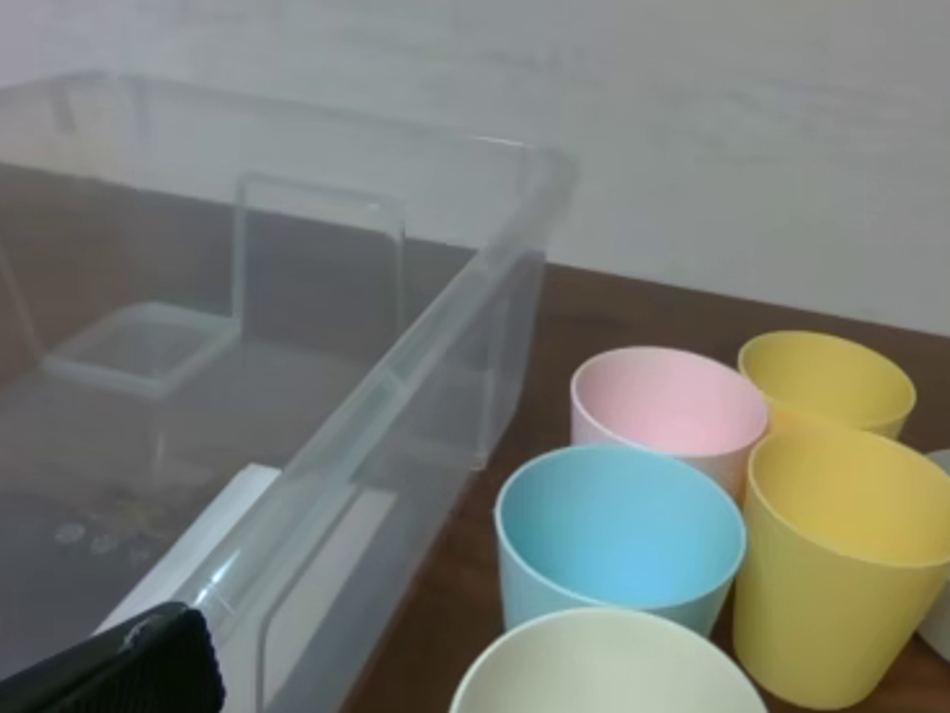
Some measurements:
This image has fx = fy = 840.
If the picture were gradually cropped from its left side, which of the light blue cup seen at (620, 523) or the yellow cup seen at (855, 507) would survive longer?

the yellow cup

If a sheet slid horizontally across the camera's lens and covered the yellow cup seen at (855, 507) before the light blue cup seen at (620, 523), which side did it come in from, left or right?

right

